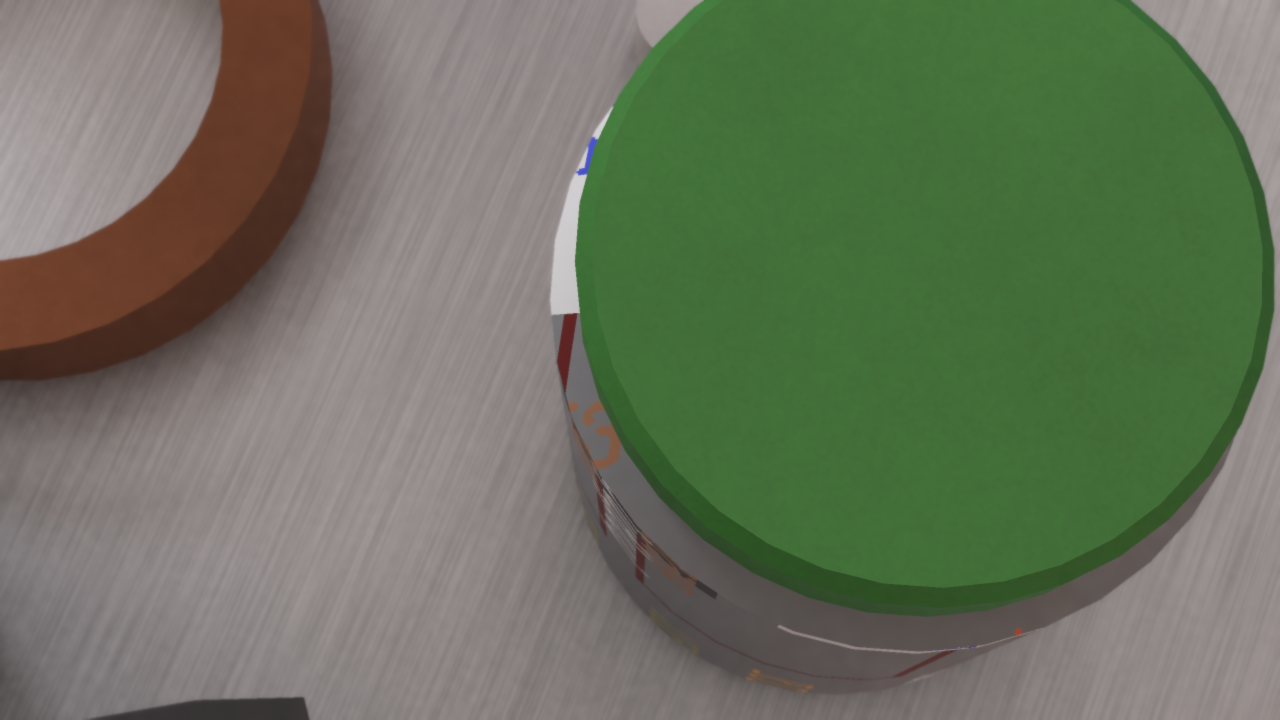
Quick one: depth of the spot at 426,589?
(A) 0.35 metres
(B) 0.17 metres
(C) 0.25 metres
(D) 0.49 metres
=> (A)
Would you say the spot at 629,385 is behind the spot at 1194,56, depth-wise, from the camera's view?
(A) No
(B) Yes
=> (A)
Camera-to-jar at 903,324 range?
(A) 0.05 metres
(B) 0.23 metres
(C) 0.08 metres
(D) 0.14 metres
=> (B)
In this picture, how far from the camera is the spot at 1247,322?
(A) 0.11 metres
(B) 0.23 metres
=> (B)
